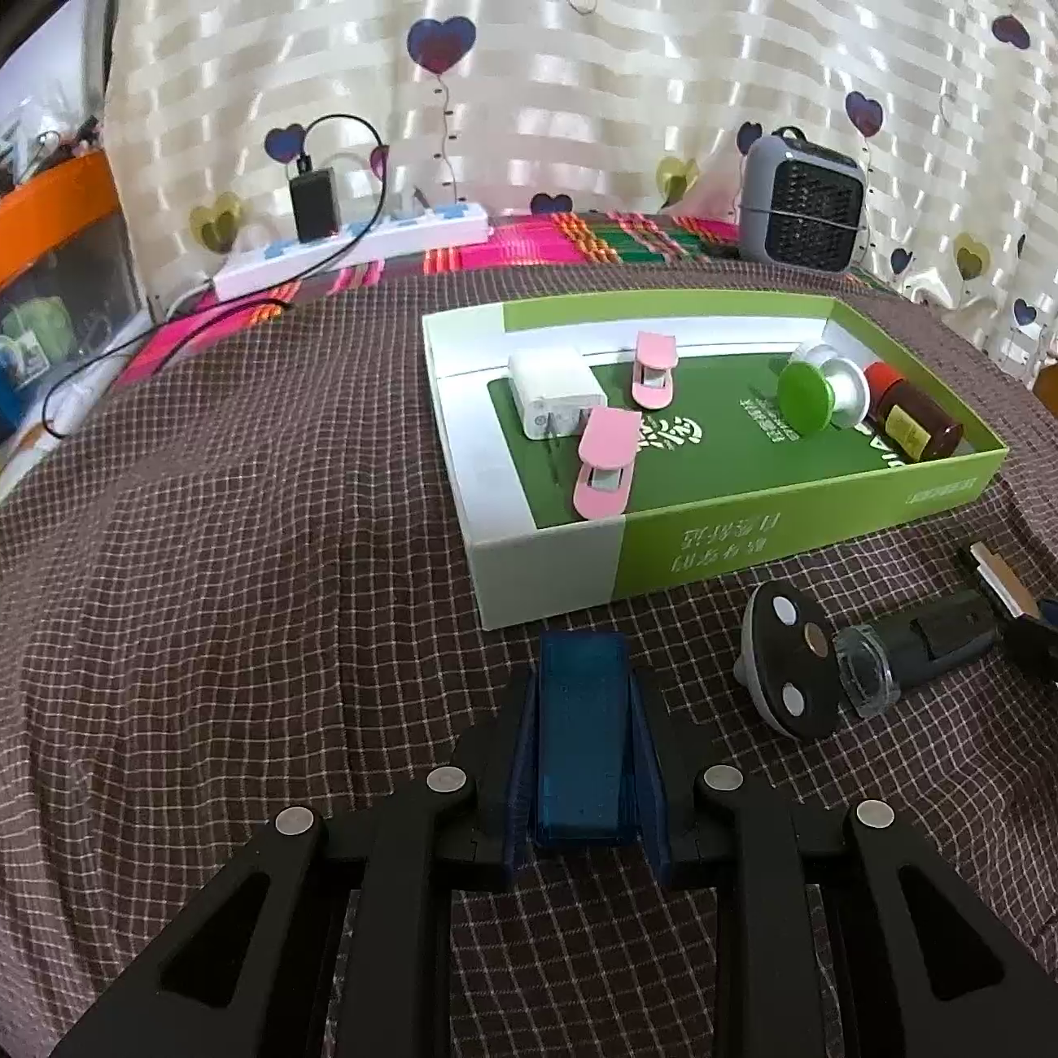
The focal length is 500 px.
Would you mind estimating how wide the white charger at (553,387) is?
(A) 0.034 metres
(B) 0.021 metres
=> A
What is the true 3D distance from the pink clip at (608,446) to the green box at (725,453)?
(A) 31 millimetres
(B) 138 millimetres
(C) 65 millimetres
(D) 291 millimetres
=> C
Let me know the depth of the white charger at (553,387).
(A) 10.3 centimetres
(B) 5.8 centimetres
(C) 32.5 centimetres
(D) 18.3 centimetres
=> D
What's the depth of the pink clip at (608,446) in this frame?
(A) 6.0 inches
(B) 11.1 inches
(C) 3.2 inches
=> A
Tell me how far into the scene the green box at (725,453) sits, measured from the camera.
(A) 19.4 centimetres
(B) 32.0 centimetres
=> A
